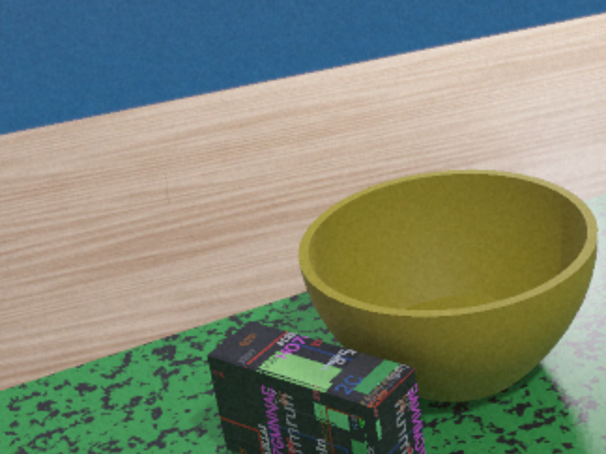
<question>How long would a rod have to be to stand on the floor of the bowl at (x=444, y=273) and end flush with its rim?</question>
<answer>Roughly 4 centimeters</answer>
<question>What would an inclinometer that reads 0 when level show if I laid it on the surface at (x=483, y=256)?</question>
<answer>Roughly 59 deg</answer>
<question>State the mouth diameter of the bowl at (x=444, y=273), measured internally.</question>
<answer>Roughly 10 centimeters</answer>
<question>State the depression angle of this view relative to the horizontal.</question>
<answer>Roughly 28 deg</answer>
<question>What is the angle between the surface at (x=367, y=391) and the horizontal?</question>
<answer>Roughly 1 deg</answer>
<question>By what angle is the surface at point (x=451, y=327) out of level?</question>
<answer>Roughly 85 deg</answer>
